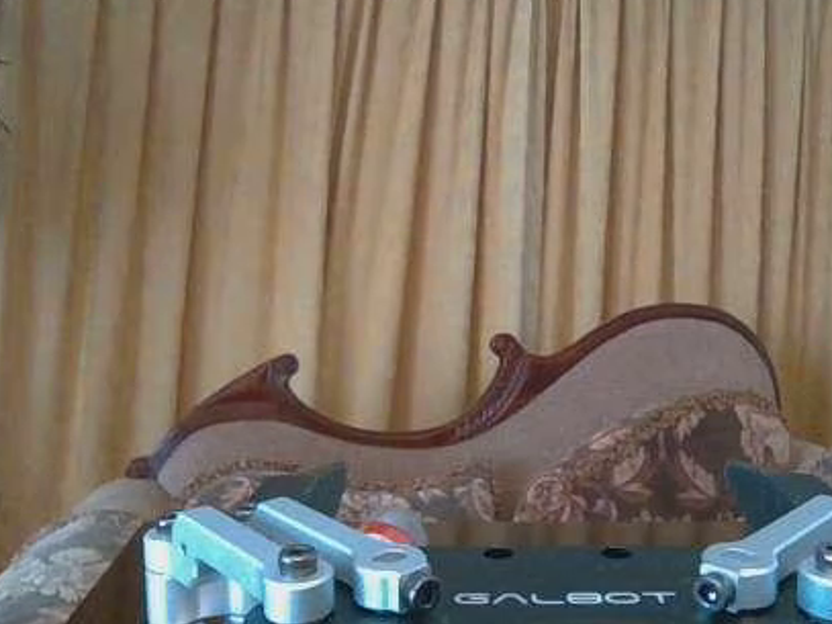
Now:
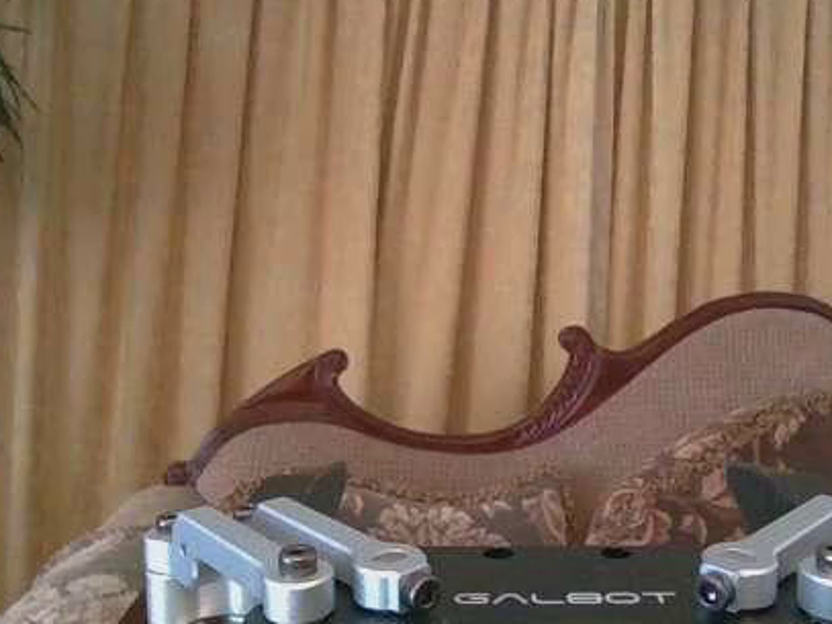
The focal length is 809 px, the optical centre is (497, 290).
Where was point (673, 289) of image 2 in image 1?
[598, 300]
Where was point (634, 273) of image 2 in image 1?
[563, 286]
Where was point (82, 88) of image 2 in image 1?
[48, 111]
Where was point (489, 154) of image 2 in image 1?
[430, 176]
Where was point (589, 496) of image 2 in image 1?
[515, 484]
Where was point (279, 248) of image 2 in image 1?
[233, 262]
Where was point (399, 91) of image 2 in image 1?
[347, 117]
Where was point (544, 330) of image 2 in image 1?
[480, 336]
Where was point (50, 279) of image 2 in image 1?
[14, 289]
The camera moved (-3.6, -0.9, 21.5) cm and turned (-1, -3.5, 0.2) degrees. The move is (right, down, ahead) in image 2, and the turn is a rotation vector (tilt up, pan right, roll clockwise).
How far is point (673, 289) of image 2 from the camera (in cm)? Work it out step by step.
In image 1: (598, 300)
Lens distortion: small
Corrected for the turn = (598, 300) rotated by (1, 3.5, -0.2) degrees = (649, 285)
Disparity in x = 649 - 673 = -24 px
Pixels from centre = 649 - 497 = 152 px
Depth = (focal length * move right - pixels from centre * move ahead) / disparity = (809 * (-3.6) - 152 * 21.5) / (-24) = (-2912.4 - 3268) / (-24) = -6180.4 / (-24) = 257.5 cm
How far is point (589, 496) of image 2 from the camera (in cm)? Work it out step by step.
In image 1: (515, 484)
Lens distortion: small
Corrected for the turn = (515, 484) rotated by (1, 3.5, -0.2) degrees = (565, 470)
Disparity in y = 470 - 496 = -26 px
Pixels from centre = 470 - 290 = 180 px
Depth = (focal length * move down - pixels from centre * move ahead) / disparity = (809 * (-0.9) - 180 * 21.5) / (-26) = (-728.1 - 3870) / (-26) = -4598.1 / (-26) = 176.9 cm
